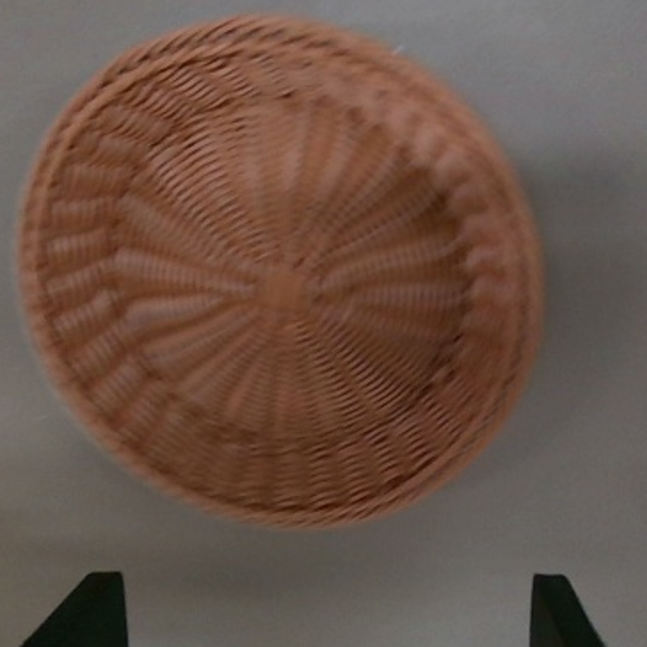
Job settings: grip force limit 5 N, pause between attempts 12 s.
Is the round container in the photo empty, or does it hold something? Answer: The round container is empty.
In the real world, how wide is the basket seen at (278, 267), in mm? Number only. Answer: 284
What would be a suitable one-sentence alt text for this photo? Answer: A round brown woven basket sits on a plain grey surface, seen from above, with two dark gripper fingertips at the bottom edge.
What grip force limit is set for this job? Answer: 5 N
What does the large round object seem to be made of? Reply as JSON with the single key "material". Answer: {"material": "wicker"}
